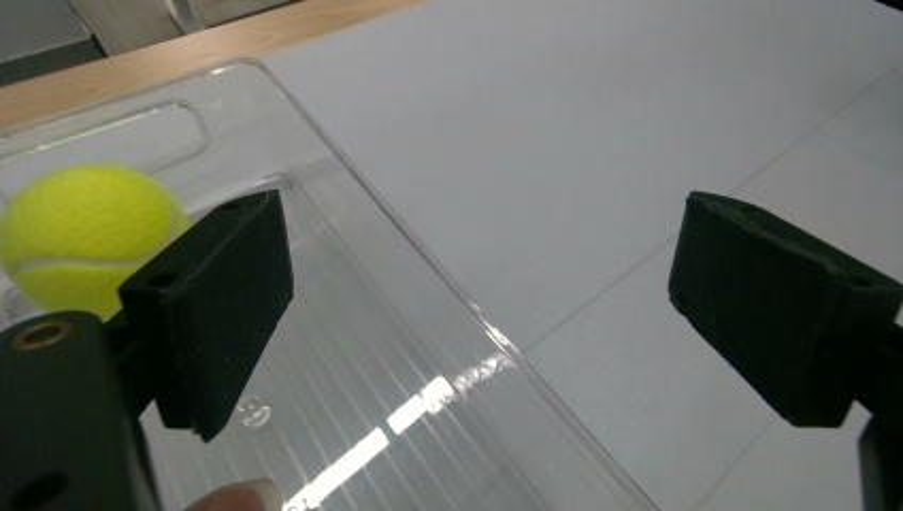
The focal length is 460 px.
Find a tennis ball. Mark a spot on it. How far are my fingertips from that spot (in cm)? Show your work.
Where the fingertips would meet: pixel (471, 235), depth: about 10.8 cm
Tennis ball: pixel (92, 220), depth: about 17.6 cm
Forward = object depth - fingertip depth = 17.6 - 10.8 = 6.8 cm
Right of the fingertips: about -14.2 cm
Down from the fingertips: about -0.9 cm
Straight-line distance = sqrt(forward^2 + right^2 + down^2) = sqrt(6.8^2 + (-14.2)^2 + (-0.9)^2) = 15.8 cm
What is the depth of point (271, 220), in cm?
9.1
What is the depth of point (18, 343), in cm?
6.1
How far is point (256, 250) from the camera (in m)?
0.086
